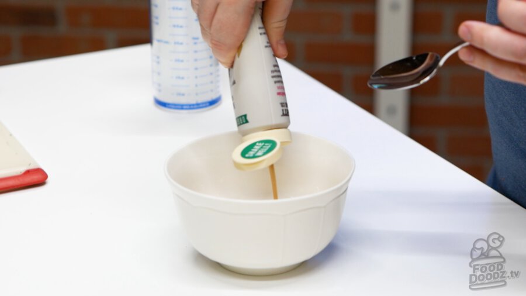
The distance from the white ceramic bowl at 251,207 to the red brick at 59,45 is 60.5 inches.
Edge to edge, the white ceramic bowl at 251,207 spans 5.7 inches.
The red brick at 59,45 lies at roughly 92.7 inches from the camera.
